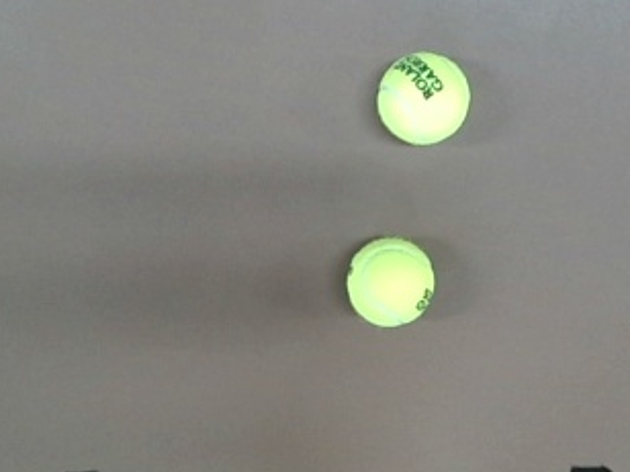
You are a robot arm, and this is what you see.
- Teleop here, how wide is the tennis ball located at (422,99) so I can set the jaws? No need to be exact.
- about 7 cm
